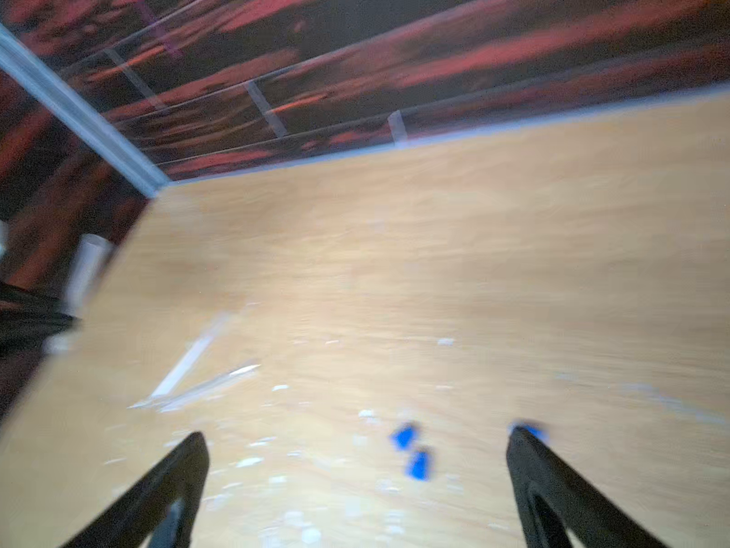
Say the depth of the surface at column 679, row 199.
32.3cm
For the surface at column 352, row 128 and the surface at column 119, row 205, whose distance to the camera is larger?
The surface at column 119, row 205
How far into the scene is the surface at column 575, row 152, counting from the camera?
39.0cm
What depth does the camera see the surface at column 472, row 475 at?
27.2cm
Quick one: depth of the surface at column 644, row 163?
35.4cm
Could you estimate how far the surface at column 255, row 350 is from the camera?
41.8cm
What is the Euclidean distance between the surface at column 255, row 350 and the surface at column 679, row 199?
50.6cm
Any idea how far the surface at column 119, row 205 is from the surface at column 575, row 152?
94.9cm
